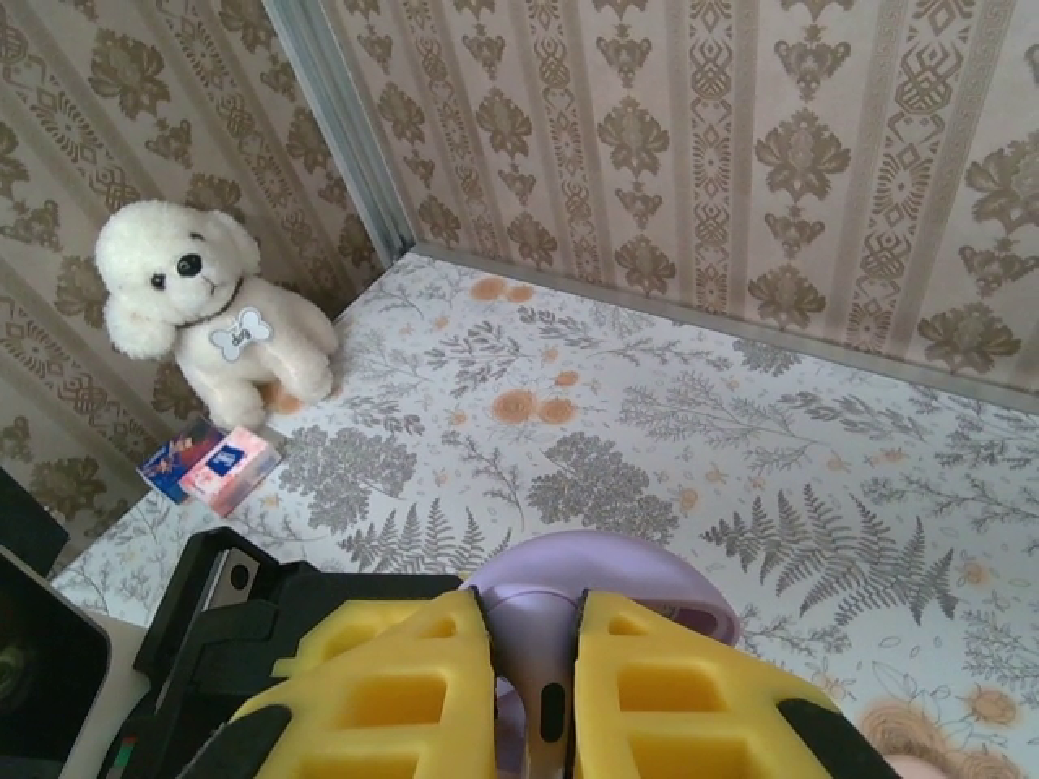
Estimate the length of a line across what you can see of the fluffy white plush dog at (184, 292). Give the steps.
Actual size: about 19.7 cm
Endpoints: (114, 216), (267, 382)
Size in pixels = sqrt((267 - 114)^2 + (382 - 216)^2) = 226 px
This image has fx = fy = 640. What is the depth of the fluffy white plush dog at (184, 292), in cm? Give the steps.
Distance from the camera = focal length * actual size / size in pixels = 640 * 19.7 / 226 = 55.8 cm
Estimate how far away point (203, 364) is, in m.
0.599
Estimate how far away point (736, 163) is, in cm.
50.7
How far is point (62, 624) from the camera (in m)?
0.096
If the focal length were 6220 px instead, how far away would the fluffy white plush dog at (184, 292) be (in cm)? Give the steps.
Distance from the camera = focal length * actual size / size in pixels = 6220 * 19.7 / 226 = 542.2 cm
